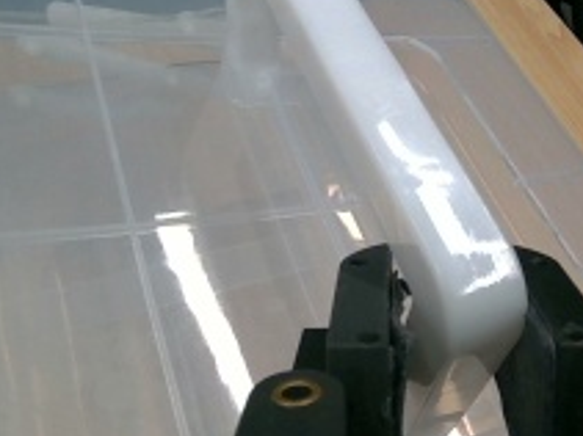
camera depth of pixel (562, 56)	49 cm.
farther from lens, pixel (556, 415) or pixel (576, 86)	Pixel (576, 86).
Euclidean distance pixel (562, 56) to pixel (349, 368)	50 cm.
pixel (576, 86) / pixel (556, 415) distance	47 cm.
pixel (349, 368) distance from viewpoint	7 cm.
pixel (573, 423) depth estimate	7 cm.
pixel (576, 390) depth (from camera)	7 cm.
